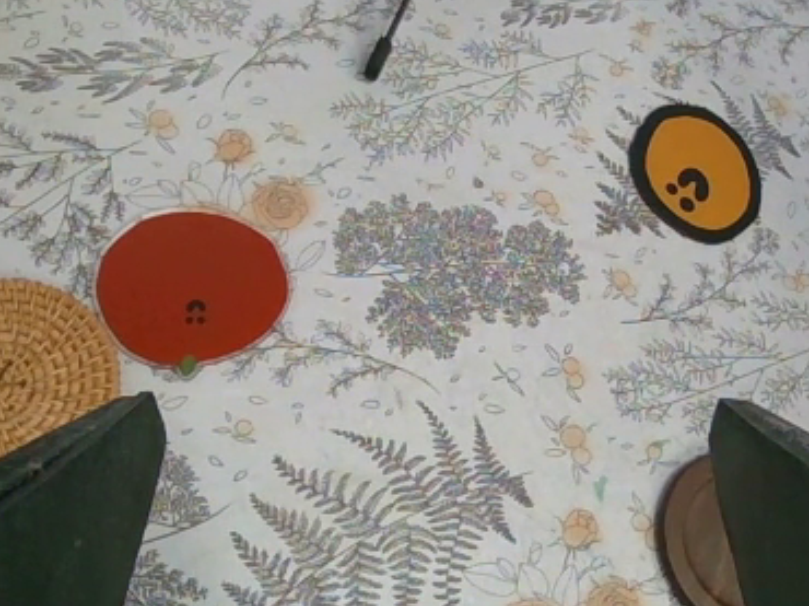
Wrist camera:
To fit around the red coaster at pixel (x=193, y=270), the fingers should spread 8.4 cm.
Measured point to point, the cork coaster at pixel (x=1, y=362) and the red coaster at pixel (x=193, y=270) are 9.2 cm apart.
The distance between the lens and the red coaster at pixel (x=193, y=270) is 43.9 cm.
